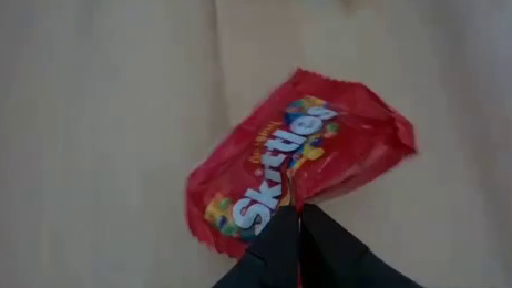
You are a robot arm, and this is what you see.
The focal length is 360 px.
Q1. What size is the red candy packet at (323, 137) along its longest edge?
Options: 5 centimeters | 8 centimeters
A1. 8 centimeters

